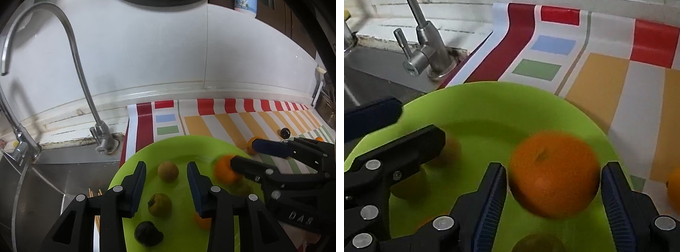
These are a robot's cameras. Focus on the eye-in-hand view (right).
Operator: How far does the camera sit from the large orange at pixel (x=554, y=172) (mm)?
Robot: 103 mm.
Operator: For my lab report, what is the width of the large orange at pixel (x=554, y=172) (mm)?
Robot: About 37 mm across.
